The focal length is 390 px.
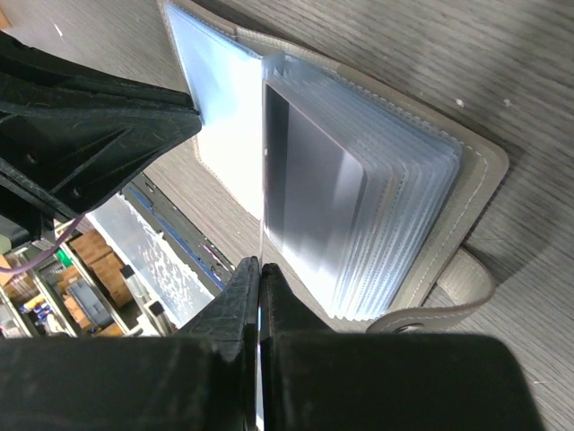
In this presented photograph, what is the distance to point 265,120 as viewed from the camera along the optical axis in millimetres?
139

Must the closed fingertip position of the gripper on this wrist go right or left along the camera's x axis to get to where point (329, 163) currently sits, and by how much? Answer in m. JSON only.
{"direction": "right", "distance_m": 0.023}

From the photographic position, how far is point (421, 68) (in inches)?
4.19

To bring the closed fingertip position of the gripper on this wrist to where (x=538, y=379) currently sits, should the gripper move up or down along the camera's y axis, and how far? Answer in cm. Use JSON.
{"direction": "down", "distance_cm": 3.8}

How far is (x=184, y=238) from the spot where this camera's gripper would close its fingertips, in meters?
0.254

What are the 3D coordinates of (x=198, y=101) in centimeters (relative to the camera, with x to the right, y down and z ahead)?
(-4.3, -5.6, 18.9)

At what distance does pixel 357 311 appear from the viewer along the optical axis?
0.157 m

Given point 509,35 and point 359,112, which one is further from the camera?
point 359,112

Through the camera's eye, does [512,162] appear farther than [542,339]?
No

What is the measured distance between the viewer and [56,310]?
135.61 inches

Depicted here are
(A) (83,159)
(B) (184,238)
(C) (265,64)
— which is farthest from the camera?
(B) (184,238)

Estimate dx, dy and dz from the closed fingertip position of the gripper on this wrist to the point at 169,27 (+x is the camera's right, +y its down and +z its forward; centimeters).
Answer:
(-4.5, -10.7, 2.9)

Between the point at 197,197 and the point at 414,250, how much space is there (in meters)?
0.198

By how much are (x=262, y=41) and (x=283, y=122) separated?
0.118ft

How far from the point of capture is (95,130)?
171 millimetres

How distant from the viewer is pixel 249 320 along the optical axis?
87mm

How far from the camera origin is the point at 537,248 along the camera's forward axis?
0.111 metres

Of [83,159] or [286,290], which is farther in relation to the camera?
[83,159]

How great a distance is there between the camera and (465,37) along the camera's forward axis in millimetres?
94

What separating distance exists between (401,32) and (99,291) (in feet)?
13.147

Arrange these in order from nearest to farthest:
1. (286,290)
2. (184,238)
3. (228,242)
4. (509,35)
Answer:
(509,35) < (286,290) < (228,242) < (184,238)

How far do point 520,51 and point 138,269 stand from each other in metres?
0.796

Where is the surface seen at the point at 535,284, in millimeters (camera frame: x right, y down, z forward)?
(74, 20, 118)

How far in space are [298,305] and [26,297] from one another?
4.311 metres

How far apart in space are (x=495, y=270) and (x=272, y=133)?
0.285ft

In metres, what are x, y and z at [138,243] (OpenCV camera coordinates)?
(-0.233, 0.044, 0.598)

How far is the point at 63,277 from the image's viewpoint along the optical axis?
3.682m
